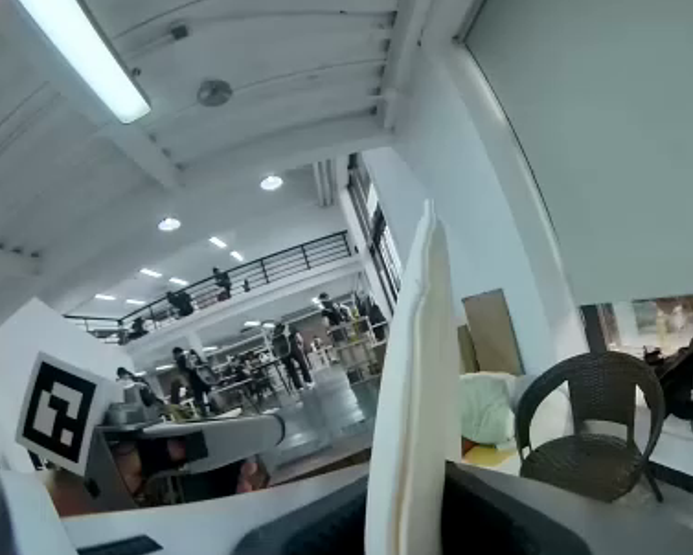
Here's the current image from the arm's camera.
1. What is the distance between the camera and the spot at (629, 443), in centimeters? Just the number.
53.6
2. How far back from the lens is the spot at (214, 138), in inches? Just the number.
91.8
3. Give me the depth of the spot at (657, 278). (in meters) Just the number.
0.675
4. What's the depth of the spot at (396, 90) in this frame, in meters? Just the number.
2.121
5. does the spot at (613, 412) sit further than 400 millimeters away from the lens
yes
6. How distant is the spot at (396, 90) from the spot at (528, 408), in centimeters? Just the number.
246.2
